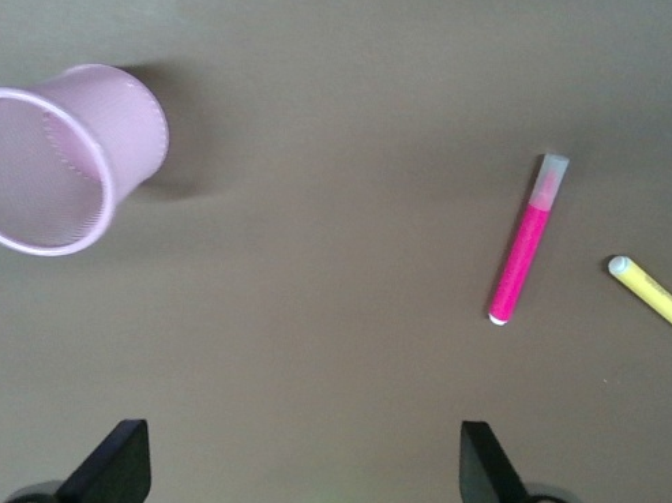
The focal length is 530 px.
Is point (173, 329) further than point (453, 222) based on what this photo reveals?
Yes

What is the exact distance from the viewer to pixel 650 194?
36.0 cm

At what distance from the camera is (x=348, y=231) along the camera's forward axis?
0.383 meters

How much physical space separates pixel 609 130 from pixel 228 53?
9.81 inches

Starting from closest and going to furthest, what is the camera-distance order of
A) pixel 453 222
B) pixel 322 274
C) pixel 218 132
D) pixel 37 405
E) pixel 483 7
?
1. pixel 483 7
2. pixel 218 132
3. pixel 453 222
4. pixel 322 274
5. pixel 37 405

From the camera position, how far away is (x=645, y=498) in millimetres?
505

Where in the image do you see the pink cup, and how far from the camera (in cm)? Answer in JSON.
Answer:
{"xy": [41, 160], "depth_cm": 33.9}

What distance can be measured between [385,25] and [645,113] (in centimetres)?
17.6

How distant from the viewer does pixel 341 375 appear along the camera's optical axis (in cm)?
44.8

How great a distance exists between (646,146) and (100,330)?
0.432 m

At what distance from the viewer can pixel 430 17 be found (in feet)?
1.028

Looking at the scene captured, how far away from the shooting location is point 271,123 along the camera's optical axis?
0.348 metres

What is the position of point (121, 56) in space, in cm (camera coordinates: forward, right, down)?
(33.1, -13.5, -12.3)

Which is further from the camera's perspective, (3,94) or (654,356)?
(654,356)

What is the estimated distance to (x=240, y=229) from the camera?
0.386 m

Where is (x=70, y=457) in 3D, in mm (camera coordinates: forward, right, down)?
(513, -260, 201)

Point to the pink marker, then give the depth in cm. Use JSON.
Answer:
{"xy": [525, 255], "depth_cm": 37.5}

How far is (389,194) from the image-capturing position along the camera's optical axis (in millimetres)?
368

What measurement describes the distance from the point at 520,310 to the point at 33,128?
0.364m
